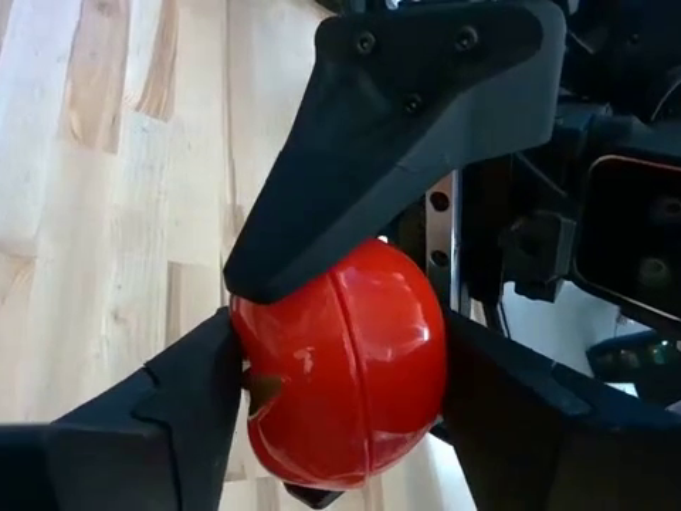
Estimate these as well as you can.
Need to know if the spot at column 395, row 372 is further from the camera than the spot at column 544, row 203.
No.

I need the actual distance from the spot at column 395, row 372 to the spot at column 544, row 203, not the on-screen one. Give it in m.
0.079 m

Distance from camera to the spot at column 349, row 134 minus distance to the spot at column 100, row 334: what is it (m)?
About -0.189 m.

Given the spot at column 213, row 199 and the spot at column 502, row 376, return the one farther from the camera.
The spot at column 213, row 199 lies farther out.

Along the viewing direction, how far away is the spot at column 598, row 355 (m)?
About 2.630 m.

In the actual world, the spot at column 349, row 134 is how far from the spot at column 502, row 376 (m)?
It comes to 0.056 m.

